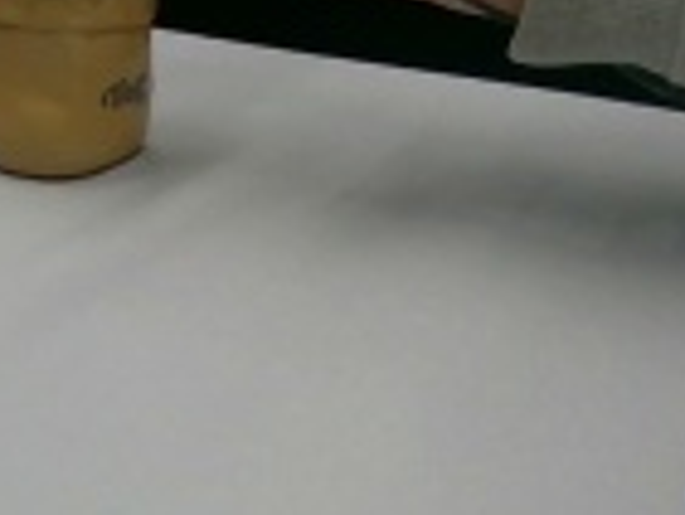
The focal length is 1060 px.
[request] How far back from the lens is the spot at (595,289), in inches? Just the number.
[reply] 15.8
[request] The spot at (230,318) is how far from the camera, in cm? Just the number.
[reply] 34.1
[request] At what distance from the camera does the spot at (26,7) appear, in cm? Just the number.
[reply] 40.6
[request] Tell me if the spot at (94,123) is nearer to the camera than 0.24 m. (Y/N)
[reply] N.
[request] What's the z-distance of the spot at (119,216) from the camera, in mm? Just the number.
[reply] 408
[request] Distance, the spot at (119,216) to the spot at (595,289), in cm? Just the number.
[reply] 17.6
